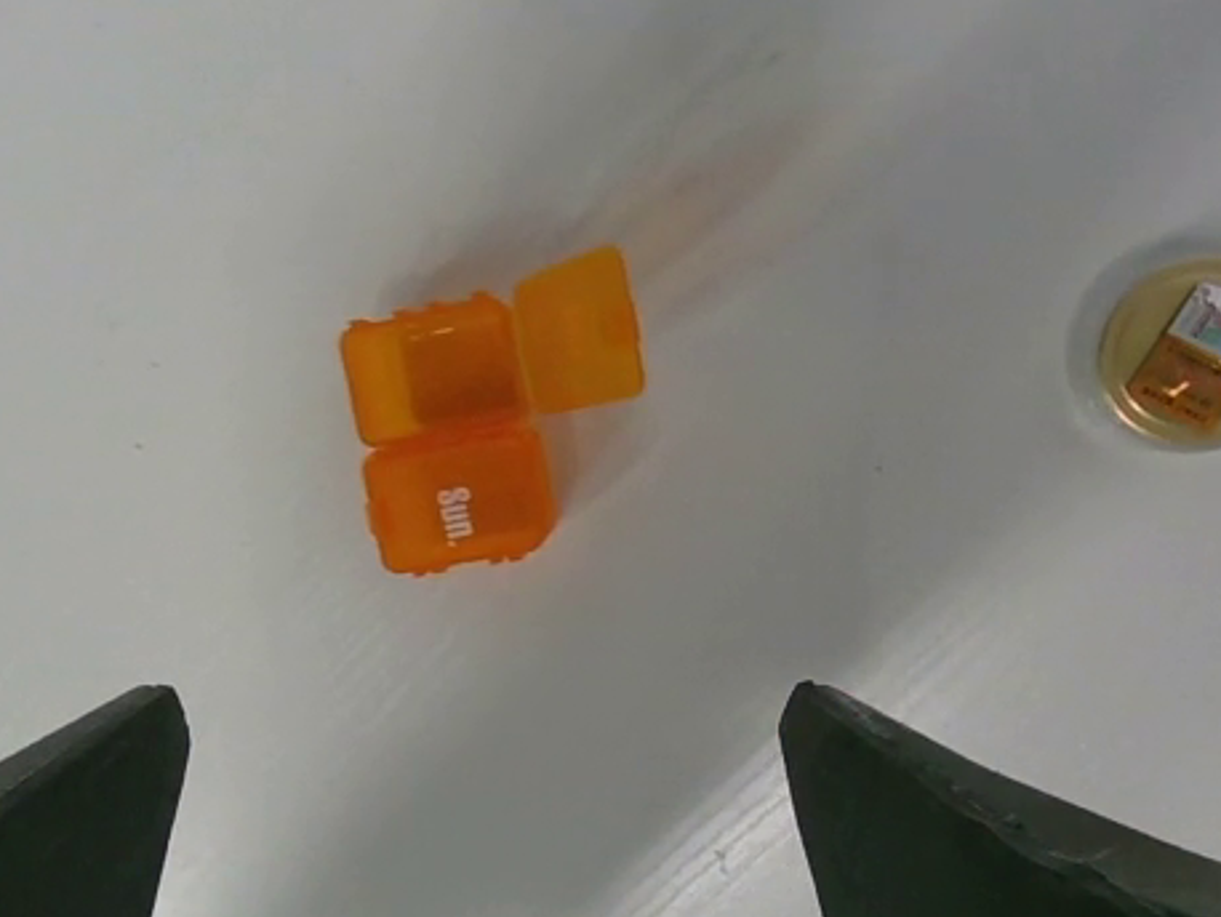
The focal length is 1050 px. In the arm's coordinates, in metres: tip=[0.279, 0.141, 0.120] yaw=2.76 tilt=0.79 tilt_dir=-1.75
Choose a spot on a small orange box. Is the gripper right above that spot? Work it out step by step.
Small orange box: at (467, 497)
Where the gripper would land: (575, 608)
Gap right in the image ≈ -0.022 m
Gap up in the image ≈ 0.028 m
Image right, in the arm's axes = (cos(yaw), sin(yaw)) = (cos(2.76), sin(2.76)) = (-0.928, 0.372)
Image up, in the arm's axes = (-sin(yaw), cos(yaw)) = (-0.372, -0.928)
Move = gap right × image right + gap up × image up = -0.022 × (-0.928, 0.372) + 0.028 × (-0.372, -0.928) = (0.010, -0.034) m
Target = tip + move = (0.279, 0.141) + (0.010, -0.034) = (0.289, 0.107) m
Distance to move = √(0.010² + (-0.034)²) = 0.035 m
Lined up (within 0.02 m)? 0.035 ≥ 0.02, so no
